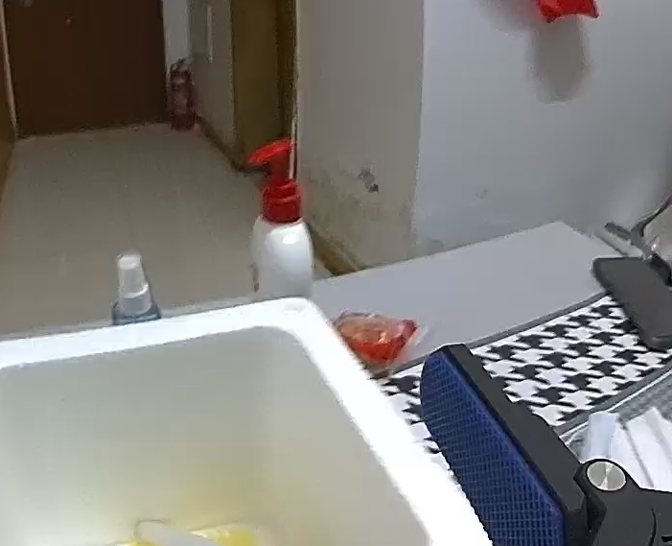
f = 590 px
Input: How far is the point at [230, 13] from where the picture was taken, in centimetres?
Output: about 263.9 centimetres
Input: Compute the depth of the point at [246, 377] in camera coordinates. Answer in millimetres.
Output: about 274 millimetres
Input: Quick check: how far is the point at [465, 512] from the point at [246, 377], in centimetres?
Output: about 13.1 centimetres
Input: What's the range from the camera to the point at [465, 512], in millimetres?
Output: about 178 millimetres
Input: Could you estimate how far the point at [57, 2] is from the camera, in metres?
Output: about 3.087 metres
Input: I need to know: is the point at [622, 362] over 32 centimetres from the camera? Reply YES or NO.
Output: YES
